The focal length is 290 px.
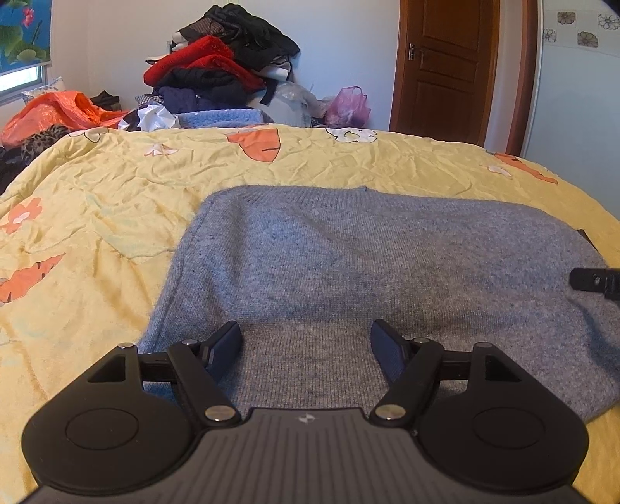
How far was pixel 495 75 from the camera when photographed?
1.691 meters

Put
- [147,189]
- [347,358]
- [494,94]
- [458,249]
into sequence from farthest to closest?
[494,94], [147,189], [458,249], [347,358]

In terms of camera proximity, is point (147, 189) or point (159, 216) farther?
point (147, 189)

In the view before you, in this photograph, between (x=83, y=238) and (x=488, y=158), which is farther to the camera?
(x=488, y=158)

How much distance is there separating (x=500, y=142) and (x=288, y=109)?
177.7 cm

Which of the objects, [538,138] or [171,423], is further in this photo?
[538,138]

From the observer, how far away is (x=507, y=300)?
16.2 cm

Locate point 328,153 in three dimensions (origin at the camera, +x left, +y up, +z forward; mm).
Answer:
(-33, 157, 416)

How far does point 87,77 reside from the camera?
5.490 ft

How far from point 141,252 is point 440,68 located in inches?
96.22

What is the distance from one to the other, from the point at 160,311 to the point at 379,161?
1.222 feet

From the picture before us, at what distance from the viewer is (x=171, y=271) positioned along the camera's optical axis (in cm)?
16.8

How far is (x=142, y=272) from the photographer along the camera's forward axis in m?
0.193

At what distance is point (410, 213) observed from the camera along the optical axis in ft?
0.802

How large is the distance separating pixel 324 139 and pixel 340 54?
1.866 m

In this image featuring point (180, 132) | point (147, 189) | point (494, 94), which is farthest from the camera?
point (494, 94)

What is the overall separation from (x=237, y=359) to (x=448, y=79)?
2513 mm

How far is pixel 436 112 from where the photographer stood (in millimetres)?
1968

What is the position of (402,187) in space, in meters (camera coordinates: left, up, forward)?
(-0.120, 0.089, 0.343)

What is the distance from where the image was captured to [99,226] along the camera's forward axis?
24.0 cm

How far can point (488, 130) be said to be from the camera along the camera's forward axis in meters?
1.996

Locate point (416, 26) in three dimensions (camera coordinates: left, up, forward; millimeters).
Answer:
(-837, 1749, 1550)

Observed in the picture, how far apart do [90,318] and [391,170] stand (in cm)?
38.9
